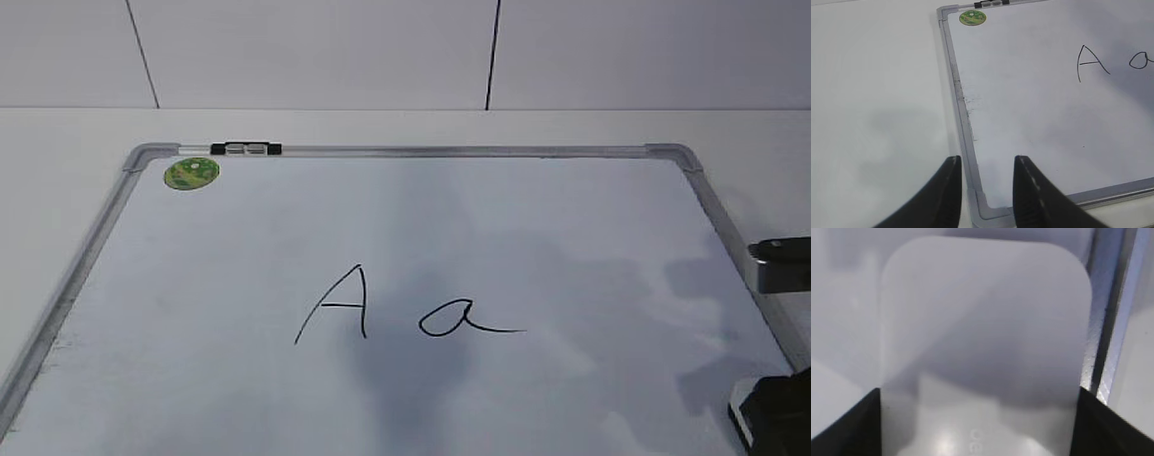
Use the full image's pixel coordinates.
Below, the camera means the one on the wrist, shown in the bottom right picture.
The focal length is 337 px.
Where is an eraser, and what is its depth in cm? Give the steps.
Position in the image: (985, 343)
Opposite edges: (885, 375), (1080, 376)
Span in pixels = √((1080 - 885)² + (376 - 375)²) = 195 px
Actual span ≈ 5.9 cm
Depth = focal length · actual span / span in pixels = 337 · 5.9 / 195 = 10.2 cm
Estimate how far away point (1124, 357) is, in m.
0.147
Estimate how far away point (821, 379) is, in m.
0.143
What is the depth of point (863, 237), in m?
0.124
